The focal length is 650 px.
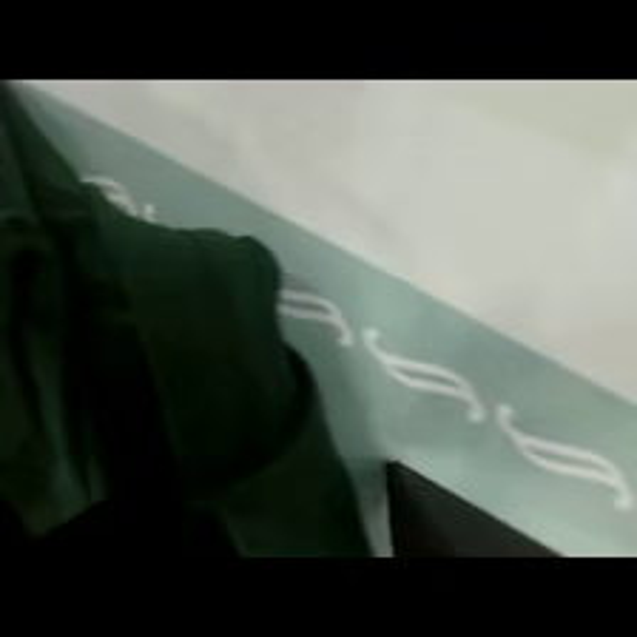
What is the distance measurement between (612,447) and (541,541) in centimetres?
3.4

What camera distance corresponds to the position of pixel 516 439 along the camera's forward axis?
0.158m

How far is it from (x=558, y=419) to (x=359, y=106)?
0.279 feet

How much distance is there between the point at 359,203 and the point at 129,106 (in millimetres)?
75

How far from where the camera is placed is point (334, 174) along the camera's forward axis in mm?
158

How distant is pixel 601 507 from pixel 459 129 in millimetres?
92

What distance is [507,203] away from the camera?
138 millimetres

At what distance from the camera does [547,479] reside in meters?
0.157

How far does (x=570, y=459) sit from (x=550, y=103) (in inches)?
3.11

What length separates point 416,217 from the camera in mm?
151

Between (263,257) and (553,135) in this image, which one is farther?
(263,257)

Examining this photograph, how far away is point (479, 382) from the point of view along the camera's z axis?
158 mm

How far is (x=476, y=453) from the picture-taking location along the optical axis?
0.166 meters

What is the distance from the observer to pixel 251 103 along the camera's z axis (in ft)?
0.534

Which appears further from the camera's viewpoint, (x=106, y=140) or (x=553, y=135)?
(x=106, y=140)

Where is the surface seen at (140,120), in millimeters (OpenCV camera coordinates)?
(-38, -66, 184)

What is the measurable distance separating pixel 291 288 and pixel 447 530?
7.4 cm

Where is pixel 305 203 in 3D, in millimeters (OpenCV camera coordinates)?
(7, -38, 165)

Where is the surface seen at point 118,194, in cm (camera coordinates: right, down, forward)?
(-4.8, -4.9, 19.9)

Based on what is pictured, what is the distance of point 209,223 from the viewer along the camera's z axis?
184 millimetres
